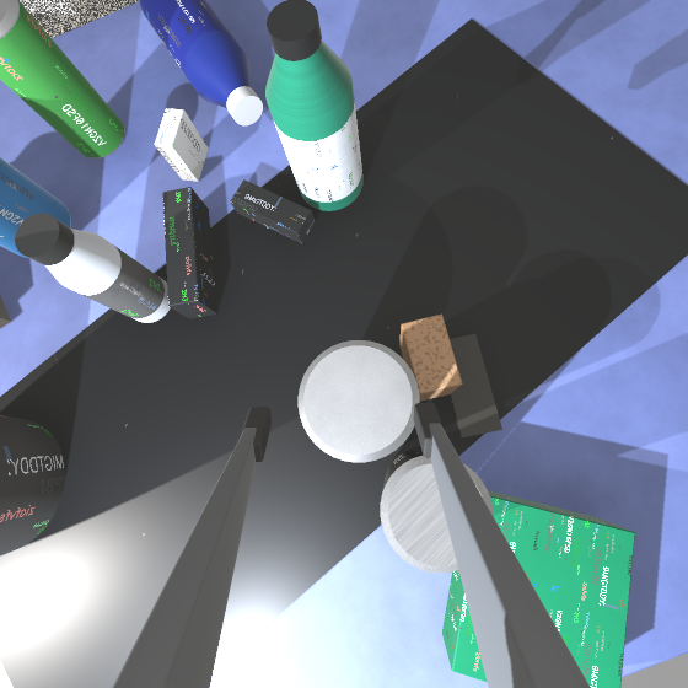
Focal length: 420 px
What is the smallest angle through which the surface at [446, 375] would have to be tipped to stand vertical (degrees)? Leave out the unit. 90
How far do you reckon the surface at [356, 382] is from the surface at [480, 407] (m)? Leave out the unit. 0.145
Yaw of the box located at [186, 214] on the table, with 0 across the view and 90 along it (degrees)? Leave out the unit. 82
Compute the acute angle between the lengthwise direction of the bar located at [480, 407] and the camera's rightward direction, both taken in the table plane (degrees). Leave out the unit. 79
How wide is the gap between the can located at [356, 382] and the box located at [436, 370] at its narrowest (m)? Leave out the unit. 0.004
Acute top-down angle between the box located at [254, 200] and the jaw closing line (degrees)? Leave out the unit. 30
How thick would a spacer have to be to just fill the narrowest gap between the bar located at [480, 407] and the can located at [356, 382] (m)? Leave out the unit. 0.033
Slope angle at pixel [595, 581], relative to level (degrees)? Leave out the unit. 0
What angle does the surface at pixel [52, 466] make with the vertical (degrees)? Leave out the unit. 5
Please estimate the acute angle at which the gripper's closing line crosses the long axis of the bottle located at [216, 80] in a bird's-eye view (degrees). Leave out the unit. 59
